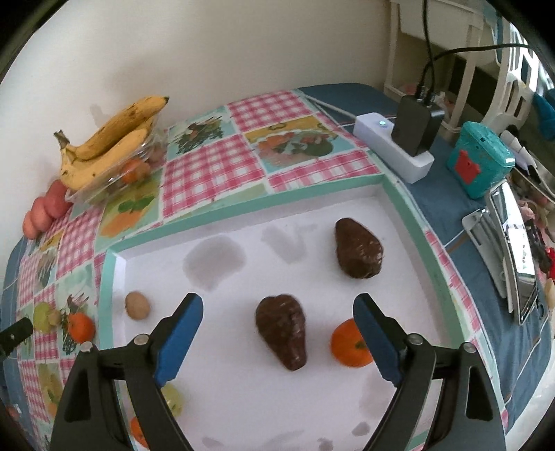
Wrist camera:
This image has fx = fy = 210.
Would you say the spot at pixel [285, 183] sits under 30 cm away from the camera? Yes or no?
Yes.

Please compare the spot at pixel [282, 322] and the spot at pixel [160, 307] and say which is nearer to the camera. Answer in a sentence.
The spot at pixel [282, 322] is closer to the camera.

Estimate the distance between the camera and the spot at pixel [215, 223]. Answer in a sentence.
The spot at pixel [215, 223] sits about 19.3 cm away.

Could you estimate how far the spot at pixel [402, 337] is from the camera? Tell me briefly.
Estimated at 6.7 cm.

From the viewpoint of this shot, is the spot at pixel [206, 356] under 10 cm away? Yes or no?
No.

